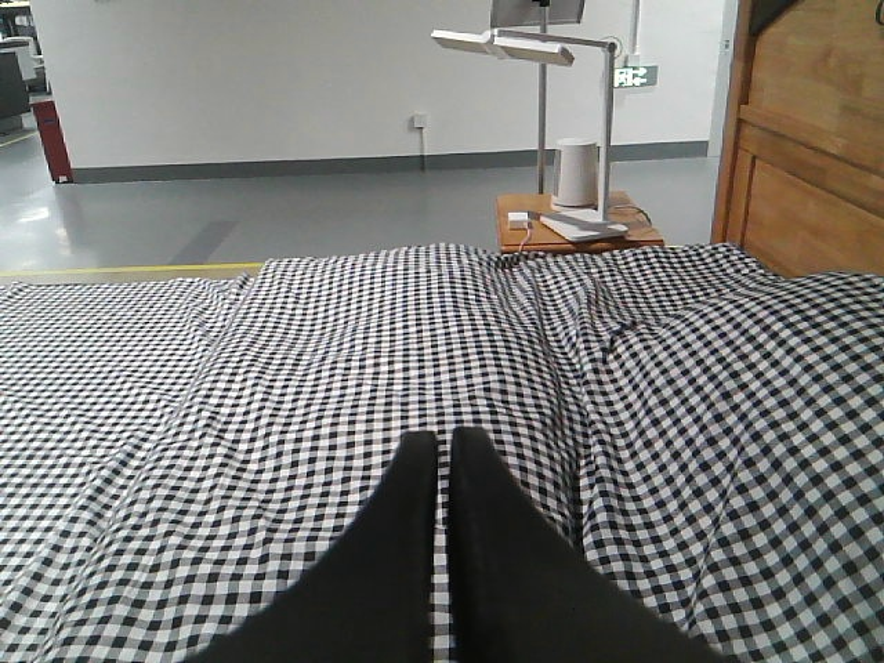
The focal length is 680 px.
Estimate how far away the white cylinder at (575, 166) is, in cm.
180.0
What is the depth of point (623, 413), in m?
0.870
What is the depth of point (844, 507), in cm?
60.4
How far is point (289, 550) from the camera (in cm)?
63.1
